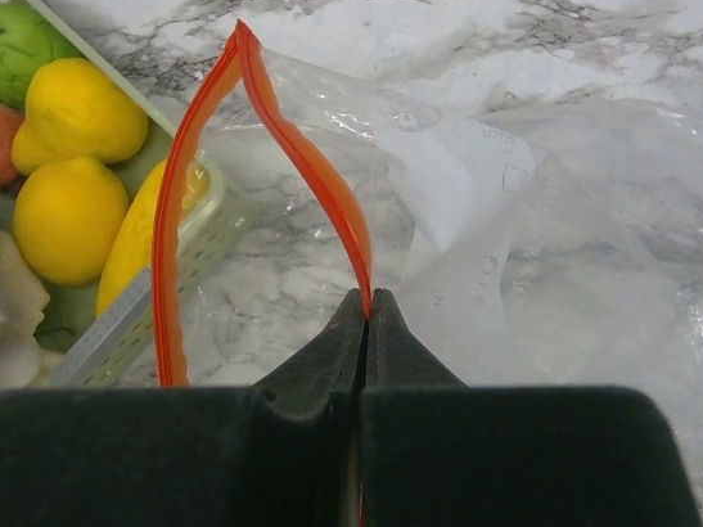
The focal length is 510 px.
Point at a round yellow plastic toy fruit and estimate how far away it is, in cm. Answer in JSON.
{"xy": [73, 202], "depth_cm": 29.8}
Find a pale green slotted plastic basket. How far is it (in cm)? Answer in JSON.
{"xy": [108, 343], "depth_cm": 26.8}
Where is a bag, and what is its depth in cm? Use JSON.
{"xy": [550, 244], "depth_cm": 31.7}
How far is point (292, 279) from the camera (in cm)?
33.7
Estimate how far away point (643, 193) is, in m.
0.314
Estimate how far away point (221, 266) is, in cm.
34.6
